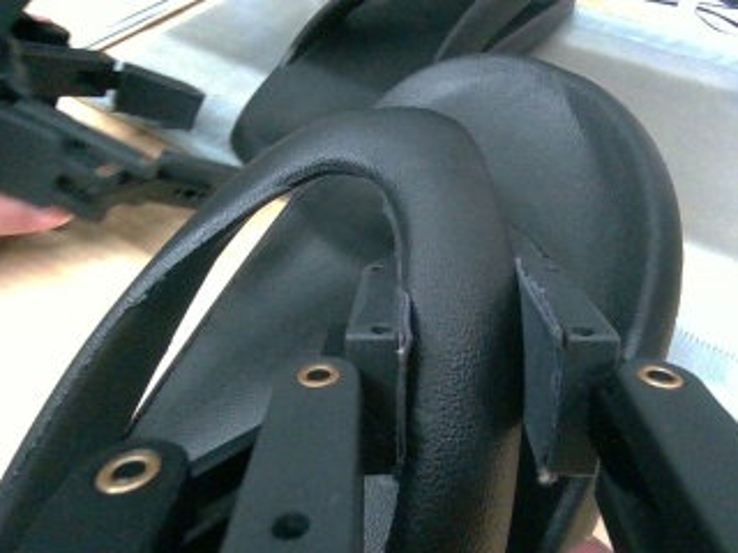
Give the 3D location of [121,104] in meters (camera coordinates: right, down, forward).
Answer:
(-0.124, -0.087, 0.262)

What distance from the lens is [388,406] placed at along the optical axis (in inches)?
3.01

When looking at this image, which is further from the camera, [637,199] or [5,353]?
[5,353]

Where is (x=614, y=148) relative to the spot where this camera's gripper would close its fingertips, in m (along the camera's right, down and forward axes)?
(0.054, -0.044, 0.029)

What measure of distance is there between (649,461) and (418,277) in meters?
0.05

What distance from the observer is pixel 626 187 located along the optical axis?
132 mm

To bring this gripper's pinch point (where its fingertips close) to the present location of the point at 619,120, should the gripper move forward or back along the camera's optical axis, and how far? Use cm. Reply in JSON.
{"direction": "forward", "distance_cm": 3.4}

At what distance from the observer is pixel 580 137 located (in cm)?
15.1

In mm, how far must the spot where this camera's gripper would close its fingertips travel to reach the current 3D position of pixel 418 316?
26

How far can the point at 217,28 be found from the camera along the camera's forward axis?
364 millimetres

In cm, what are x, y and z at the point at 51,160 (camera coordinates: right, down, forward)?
(-11.1, -4.1, 18.5)

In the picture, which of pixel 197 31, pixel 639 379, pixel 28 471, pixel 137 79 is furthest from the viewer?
pixel 197 31

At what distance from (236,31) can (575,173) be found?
301 millimetres

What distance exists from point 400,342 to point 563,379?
0.96 inches

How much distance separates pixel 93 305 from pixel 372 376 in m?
0.19

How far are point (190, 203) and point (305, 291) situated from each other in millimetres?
95

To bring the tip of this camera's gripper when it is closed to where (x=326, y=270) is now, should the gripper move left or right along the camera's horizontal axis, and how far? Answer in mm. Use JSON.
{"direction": "left", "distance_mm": 31}

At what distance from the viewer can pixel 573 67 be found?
314mm

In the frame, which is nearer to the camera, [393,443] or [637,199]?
[393,443]

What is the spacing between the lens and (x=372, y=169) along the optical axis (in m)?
0.11

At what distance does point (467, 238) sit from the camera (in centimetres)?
9.3

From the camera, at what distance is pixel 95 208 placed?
196mm

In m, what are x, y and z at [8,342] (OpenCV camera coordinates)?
(-0.147, 0.027, 0.216)

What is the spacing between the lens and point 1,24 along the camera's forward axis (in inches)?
7.50

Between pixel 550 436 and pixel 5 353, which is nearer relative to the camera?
pixel 550 436

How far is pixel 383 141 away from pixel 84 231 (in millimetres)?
199

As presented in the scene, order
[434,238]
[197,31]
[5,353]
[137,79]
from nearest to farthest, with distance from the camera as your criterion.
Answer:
[434,238] → [5,353] → [137,79] → [197,31]
